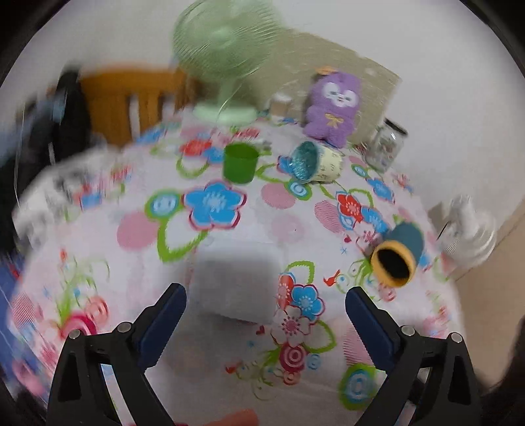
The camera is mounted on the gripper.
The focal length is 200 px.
Question: Planning a pinch grasp: is the green cup narrower than the 8 cm finger gap? Reply YES or NO.
Answer: YES.

Question: The purple plush toy or the green cup, farther from camera? Tell me briefly.
Answer: The purple plush toy is farther.

Question: How long would a straight line from the purple plush toy seen at column 334, row 95 to the green cup seen at column 241, row 164 be? Roughly is fine. Tell me briefly.
Answer: Estimated: 35 cm.

